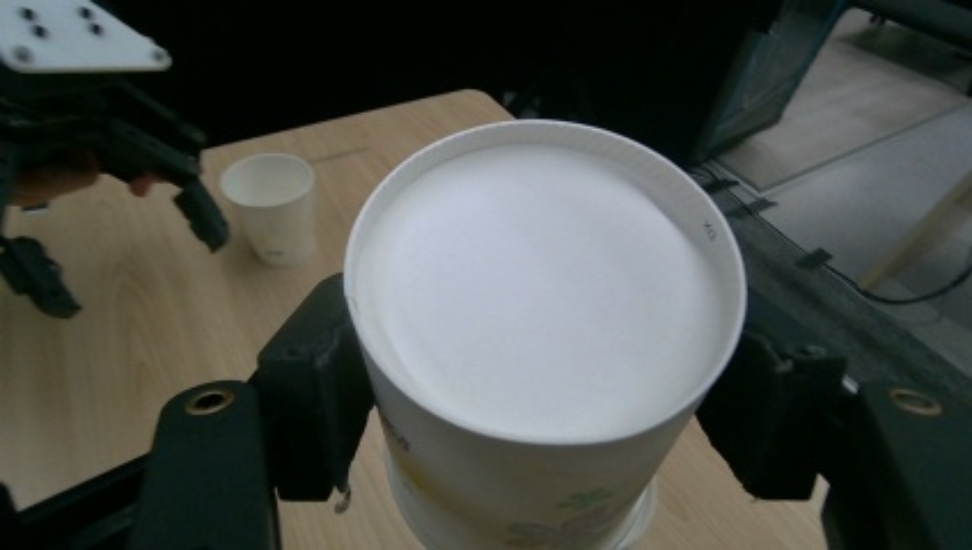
[request] Please, the length of the lone upright cup?
[reply] I'd put the lone upright cup at 3.7 inches.
